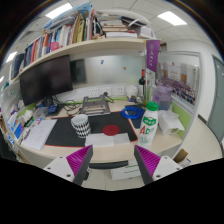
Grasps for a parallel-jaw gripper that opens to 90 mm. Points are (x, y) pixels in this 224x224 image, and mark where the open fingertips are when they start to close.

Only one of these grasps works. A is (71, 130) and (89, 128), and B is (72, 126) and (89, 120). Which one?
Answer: B

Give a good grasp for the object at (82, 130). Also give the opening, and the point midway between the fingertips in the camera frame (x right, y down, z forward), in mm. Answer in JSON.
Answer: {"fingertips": [[72, 126], [89, 120]], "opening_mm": 90, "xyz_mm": [-156, 60, 411]}

